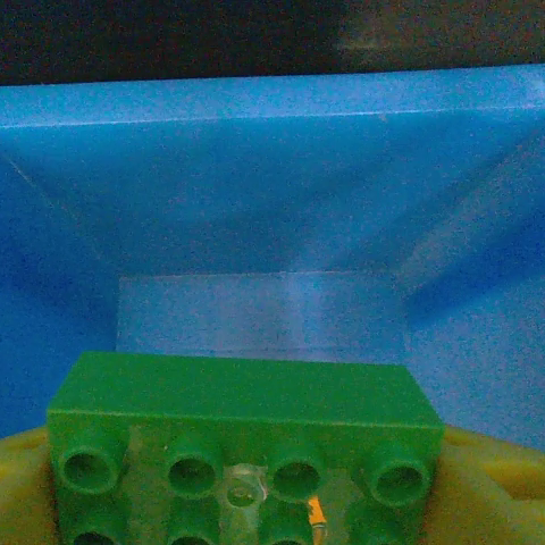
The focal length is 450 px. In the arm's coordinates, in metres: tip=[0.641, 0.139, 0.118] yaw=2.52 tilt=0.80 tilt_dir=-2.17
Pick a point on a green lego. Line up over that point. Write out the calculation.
Green lego: at (177, 451)
Where the gripper would land: (239, 442)
Offset right in the picture ≈ -0.009 m
Offset up in the picture ≈ 0.000 m
Picture right, in the arm's axes = (cos(yaw), sin(yaw)) = (cos(2.52), sin(2.52)) = (-0.813, 0.582)
Picture up, in the arm's axes = (-sin(yaw), cos(yaw)) = (-0.582, -0.813)
Move = offset right × picture right + offset up × picture up = -0.009 × (-0.813, 0.582) + 0.000 × (-0.582, -0.813) = (0.007, -0.005) m
Goal = tip + move = (0.641, 0.139) + (0.007, -0.005) = (0.648, 0.134) m
Distance to move = √(0.007² + (-0.005)²) = 0.009 m
Lined up before the move (within 0.02 m)? 0.009 < 0.02, so yes
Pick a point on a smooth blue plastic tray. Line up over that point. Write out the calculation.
Smooth blue plastic tray: at (382, 218)
Where the gripper would land: (239, 442)
Offset right in the picture ≈ 0.046 m
Offset up in the picture ≈ 0.068 m
Picture right, in the arm's axes = (cos(yaw), sin(yaw)) = (cos(2.52), sin(2.52)) = (-0.813, 0.582)
Picture up, in the arm's axes = (-sin(yaw), cos(yaw)) = (-0.582, -0.813)
Move = offset right × picture right + offset up × picture up = 0.046 × (-0.813, 0.582) + 0.068 × (-0.582, -0.813) = (-0.077, -0.029) m
Goal = tip + move = (0.641, 0.139) + (-0.077, -0.029) = (0.564, 0.110) m
Distance to move = √((-0.077)² + (-0.029)²) = 0.082 m
Lined up before the move (within 0.02 m)? 0.082 ≥ 0.02, so no
